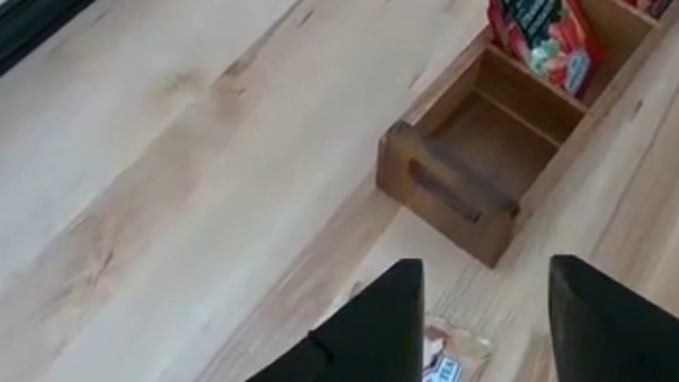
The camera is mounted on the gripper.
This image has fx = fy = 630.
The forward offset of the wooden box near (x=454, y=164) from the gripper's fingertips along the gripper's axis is 170 mm.
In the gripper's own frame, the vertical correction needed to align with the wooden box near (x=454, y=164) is 34 mm down.
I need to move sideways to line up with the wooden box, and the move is 2 mm left.
